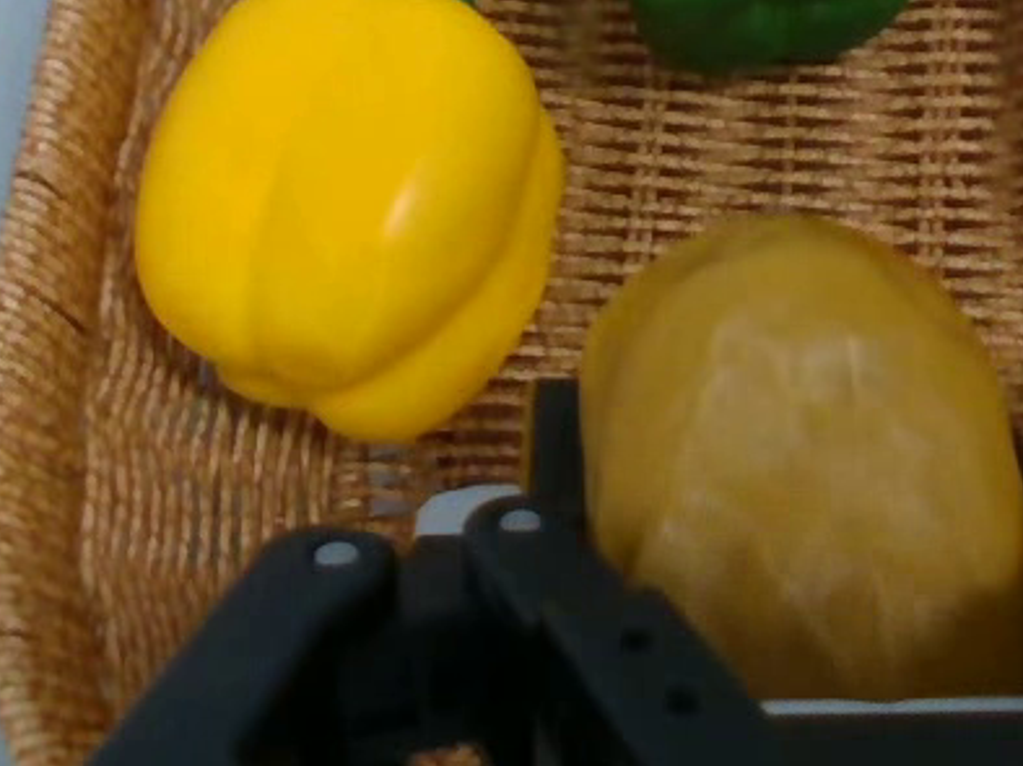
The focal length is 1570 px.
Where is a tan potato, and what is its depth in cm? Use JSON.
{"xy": [808, 453], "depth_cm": 14.7}
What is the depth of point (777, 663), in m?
0.142
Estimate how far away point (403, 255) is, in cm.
25.8
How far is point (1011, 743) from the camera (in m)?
0.114
